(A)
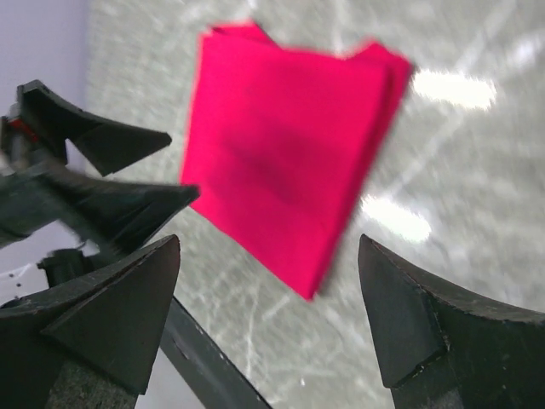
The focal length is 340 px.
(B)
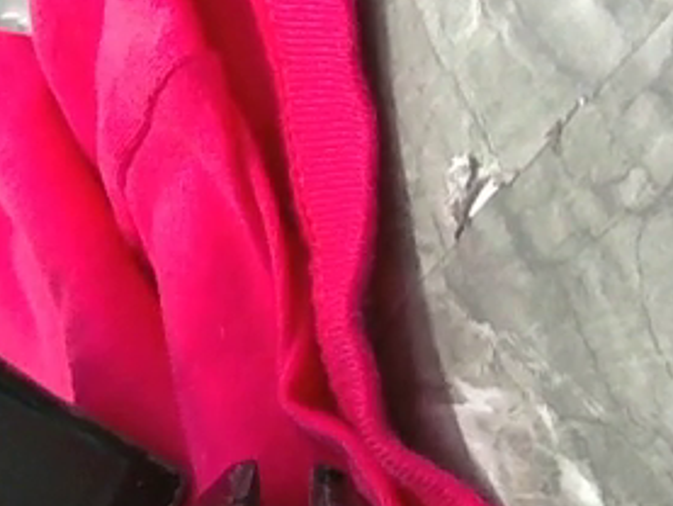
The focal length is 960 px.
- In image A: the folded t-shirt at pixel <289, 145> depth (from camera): 325 mm
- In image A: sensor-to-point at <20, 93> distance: 259 mm
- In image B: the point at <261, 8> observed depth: 124 mm
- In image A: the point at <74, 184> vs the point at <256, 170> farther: The point at <256, 170>
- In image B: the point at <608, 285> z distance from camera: 85 mm
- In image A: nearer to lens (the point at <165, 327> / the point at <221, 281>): The point at <221, 281>
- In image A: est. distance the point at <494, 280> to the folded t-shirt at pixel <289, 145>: 202 mm
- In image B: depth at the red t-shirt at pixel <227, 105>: 141 mm
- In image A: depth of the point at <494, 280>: 234 mm
